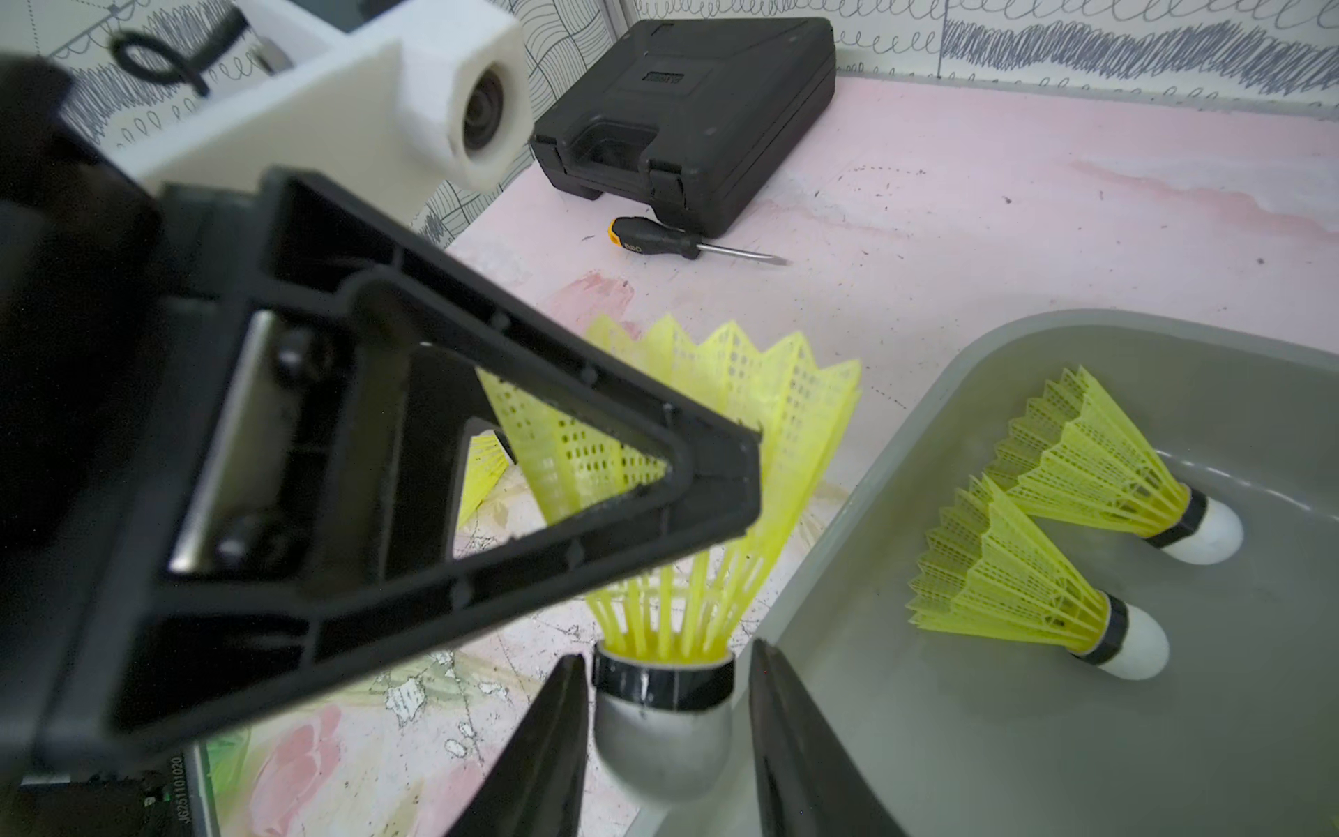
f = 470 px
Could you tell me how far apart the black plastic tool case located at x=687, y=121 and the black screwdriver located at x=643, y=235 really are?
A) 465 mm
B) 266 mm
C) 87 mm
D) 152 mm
C
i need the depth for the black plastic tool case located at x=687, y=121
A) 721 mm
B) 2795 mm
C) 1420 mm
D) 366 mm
D
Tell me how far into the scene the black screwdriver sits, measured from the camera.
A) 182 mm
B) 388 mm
B
